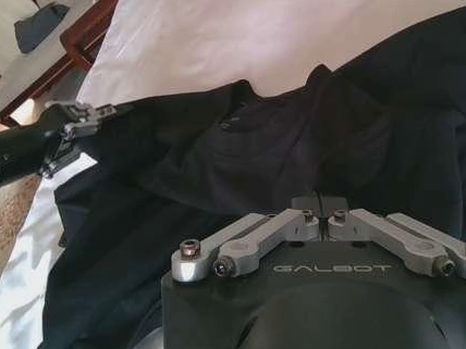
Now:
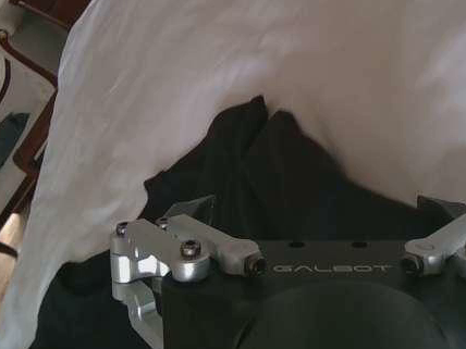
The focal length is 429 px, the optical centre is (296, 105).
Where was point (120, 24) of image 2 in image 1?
out of view
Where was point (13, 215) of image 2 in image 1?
[29, 99]
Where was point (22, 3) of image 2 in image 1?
out of view
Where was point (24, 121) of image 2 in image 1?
[63, 13]
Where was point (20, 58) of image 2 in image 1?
out of view
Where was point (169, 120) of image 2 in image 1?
[266, 6]
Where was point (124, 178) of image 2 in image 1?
[210, 49]
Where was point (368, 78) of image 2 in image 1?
out of view
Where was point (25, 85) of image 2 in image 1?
out of view
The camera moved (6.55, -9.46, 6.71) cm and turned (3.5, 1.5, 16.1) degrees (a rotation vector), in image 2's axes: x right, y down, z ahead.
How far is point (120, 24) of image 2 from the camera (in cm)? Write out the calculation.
Match in image 1: out of view, so can't triangulate
Estimated depth ~ 88.7 cm
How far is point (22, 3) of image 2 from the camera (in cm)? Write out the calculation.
Match in image 1: out of view, so can't triangulate
Estimated depth ~ 258.3 cm
